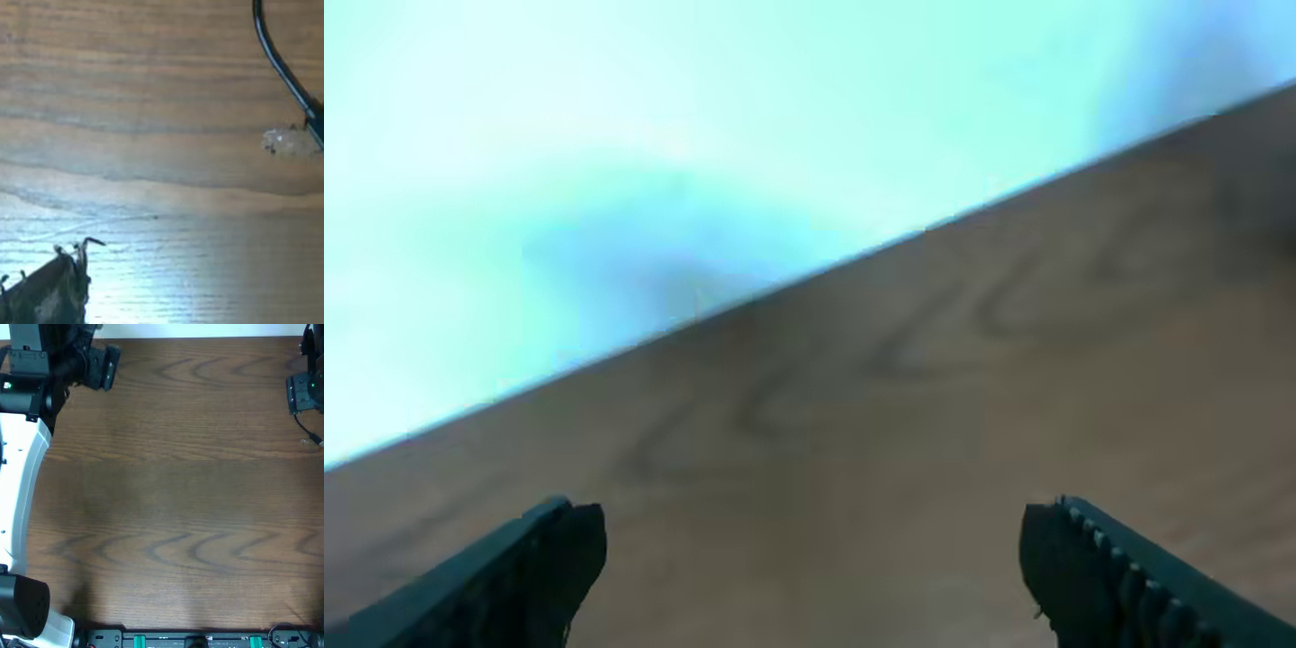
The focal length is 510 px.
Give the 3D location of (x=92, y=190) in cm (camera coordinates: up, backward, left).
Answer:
(-1.5, -28.5, 3.5)

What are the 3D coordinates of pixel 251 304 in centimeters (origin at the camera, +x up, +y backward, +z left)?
(-8.2, -29.5, -5.2)

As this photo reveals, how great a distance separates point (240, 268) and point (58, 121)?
0.420ft

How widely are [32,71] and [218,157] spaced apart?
10.7 centimetres

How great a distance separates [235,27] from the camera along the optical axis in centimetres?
26.4

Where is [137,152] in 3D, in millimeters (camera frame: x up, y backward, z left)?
(5, -280, 12)

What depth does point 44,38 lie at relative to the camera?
0.886ft

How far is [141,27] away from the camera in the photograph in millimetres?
266

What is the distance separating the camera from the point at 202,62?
0.880 ft

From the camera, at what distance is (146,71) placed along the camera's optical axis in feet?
0.889

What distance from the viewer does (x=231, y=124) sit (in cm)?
27.4

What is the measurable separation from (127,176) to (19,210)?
0.194 ft

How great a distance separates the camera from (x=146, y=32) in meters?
0.267

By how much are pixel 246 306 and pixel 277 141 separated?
0.097 meters

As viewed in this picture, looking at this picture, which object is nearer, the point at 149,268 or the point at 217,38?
the point at 217,38

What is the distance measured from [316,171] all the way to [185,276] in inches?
3.71

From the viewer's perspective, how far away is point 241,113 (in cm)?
27.3

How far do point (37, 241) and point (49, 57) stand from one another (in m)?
0.099

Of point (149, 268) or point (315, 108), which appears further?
point (149, 268)

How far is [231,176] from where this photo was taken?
0.919 feet
